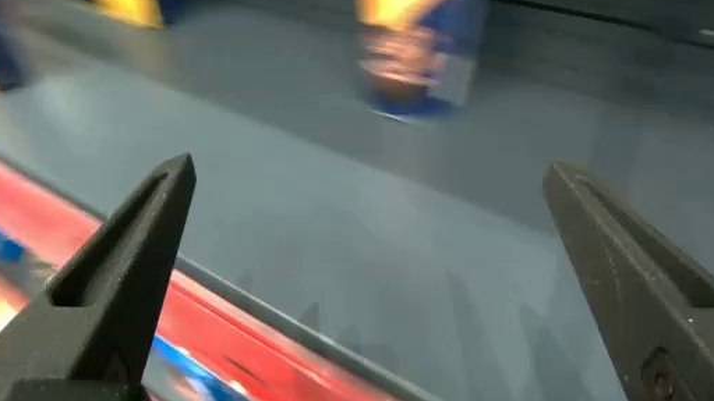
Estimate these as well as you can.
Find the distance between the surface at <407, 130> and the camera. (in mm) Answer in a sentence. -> I'd estimate 322 mm.
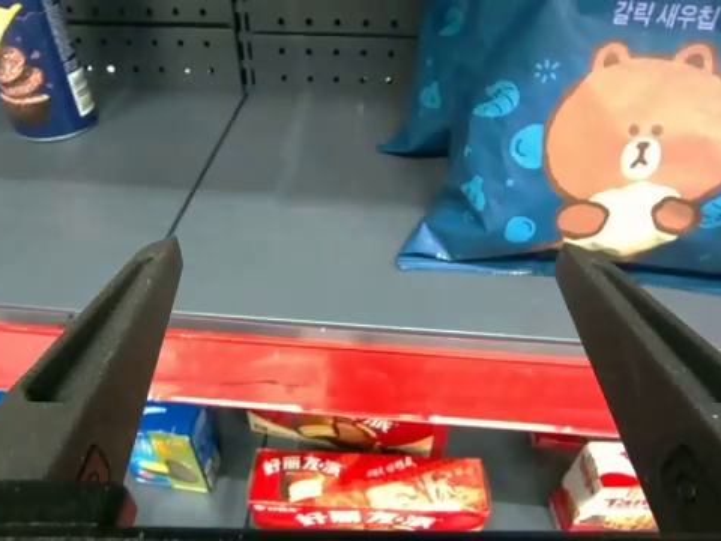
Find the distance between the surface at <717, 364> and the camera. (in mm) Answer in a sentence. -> I'd estimate 85 mm.
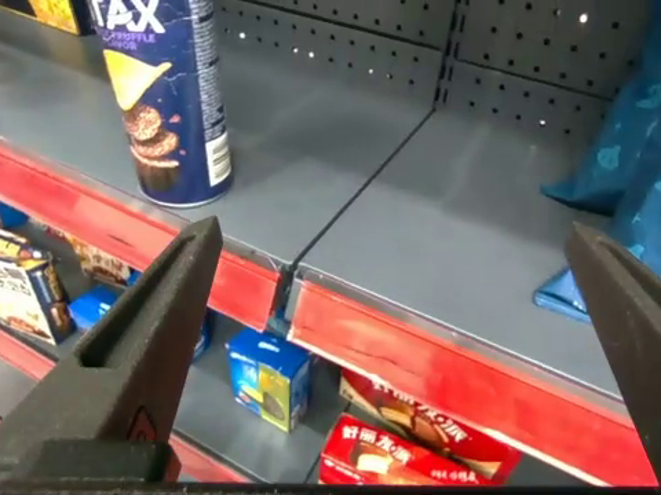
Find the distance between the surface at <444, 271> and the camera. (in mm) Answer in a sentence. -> I'd estimate 269 mm.
